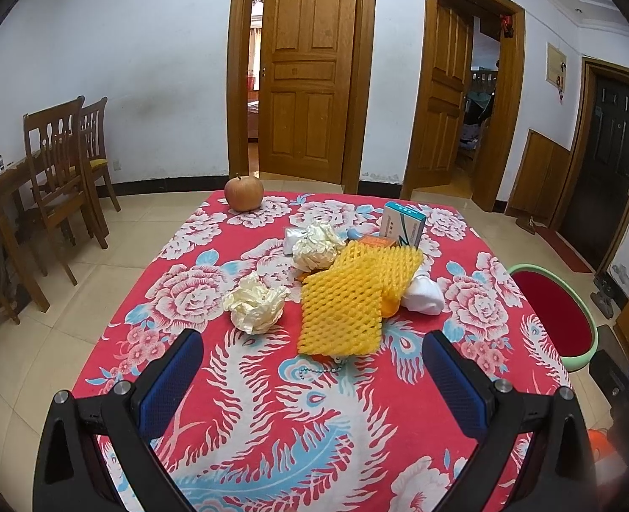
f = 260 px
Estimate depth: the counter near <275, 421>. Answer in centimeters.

I'd say 17.0 centimeters.

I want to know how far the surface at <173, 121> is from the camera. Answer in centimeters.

155.6 centimeters, roughly.

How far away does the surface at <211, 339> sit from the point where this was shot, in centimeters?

That's 22.9 centimeters.

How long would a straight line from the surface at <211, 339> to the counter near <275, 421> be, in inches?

The distance is about 4.0 inches.

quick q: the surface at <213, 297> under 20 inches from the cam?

Yes

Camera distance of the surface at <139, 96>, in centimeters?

137.8 centimeters from the camera.

